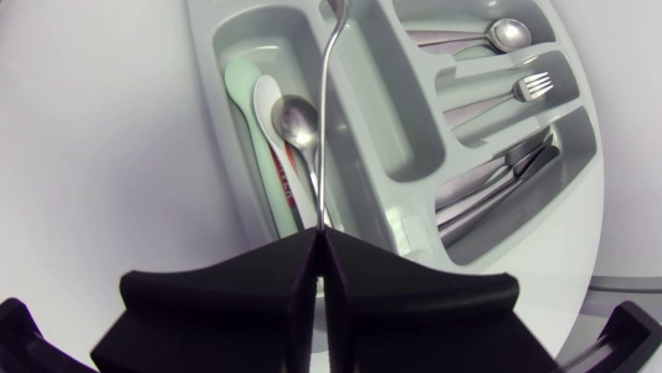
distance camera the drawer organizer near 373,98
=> approx. 18.1 centimeters
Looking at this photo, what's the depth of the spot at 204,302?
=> approx. 3.9 centimeters
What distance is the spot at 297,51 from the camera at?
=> approx. 16.7 centimeters
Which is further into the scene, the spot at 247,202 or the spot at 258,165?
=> the spot at 258,165
